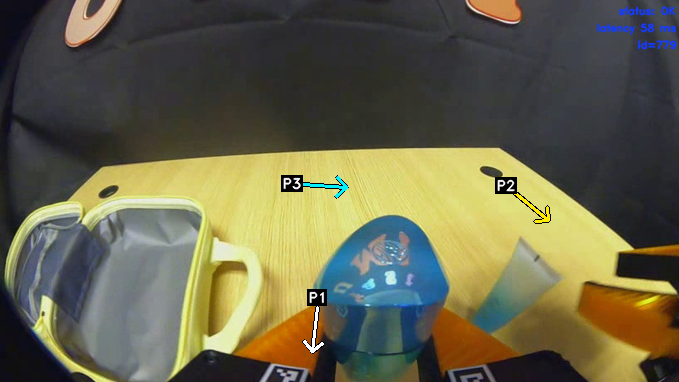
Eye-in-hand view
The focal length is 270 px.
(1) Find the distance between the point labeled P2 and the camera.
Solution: Approx. 40.3 centimeters
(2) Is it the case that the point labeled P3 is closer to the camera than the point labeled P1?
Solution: No
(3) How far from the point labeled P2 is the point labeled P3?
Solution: Approx. 41.2 centimeters
